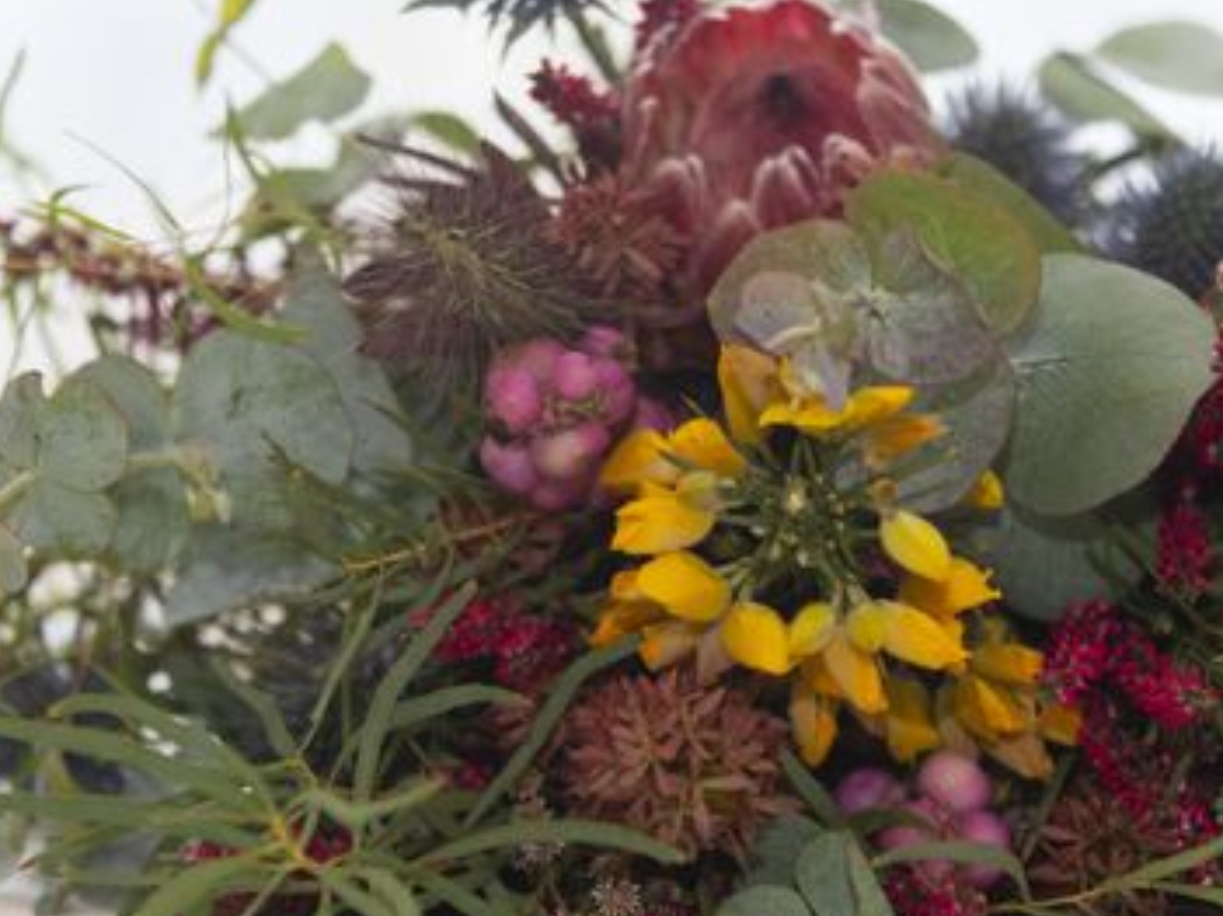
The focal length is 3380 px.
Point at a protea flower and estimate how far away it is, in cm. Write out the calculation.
Pixel: (764, 123)
Endpoints: (635, 182), (904, 60)
Span in pixels = sqrt((904 - 635)^2 + (182 - 60)^2) = 295 px
Actual span: about 5.9 cm
Depth = focal length * actual span / span in pixels = 3380 * 5.9 / 295 = 67.6 cm
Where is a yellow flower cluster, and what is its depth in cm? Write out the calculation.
Pixel: (817, 569)
Endpoints: (635, 433), (1047, 761)
Span in pixels = sqrt((1047 - 635)^2 + (761 - 433)^2) = 527 px
Actual span: about 9.6 cm
Depth = focal length * actual span / span in pixels = 3380 * 9.6 / 527 = 61.6 cm
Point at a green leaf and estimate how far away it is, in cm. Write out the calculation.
Pixel: (1102, 384)
Endpoints: (1050, 513), (1144, 276)
Span in pixels = sqrt((1144 - 1050)^2 + (513 - 276)^2) = 255 px
Actual span: about 4.9 cm
Depth = focal length * actual span / span in pixels = 3380 * 4.9 / 255 = 64.9 cm
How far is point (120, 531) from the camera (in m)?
0.700
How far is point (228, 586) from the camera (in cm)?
70.5
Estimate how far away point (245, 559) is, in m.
0.704
